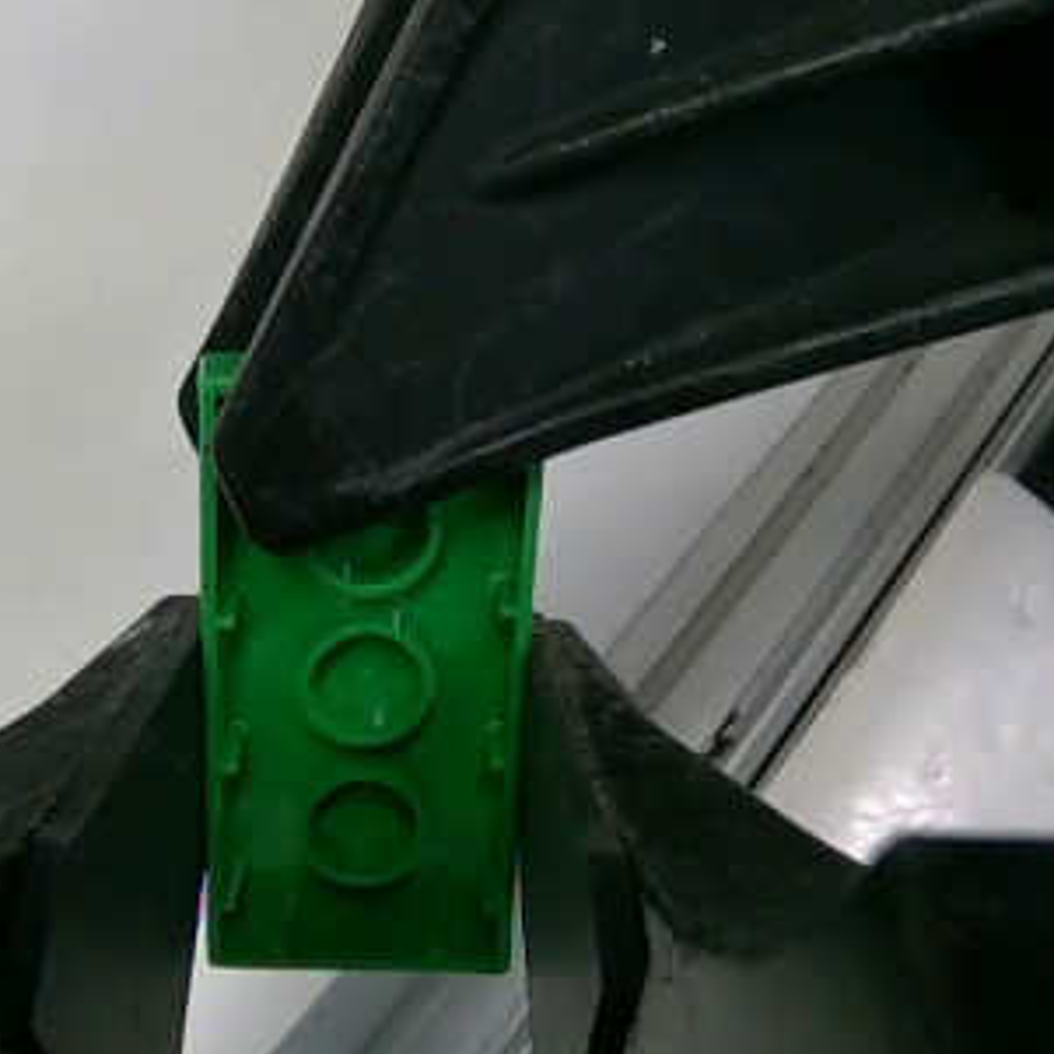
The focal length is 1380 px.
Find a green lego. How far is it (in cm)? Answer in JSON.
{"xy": [362, 656], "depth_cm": 13.6}
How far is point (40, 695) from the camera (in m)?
0.408
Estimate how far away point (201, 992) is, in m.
0.385
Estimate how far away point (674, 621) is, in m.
0.471
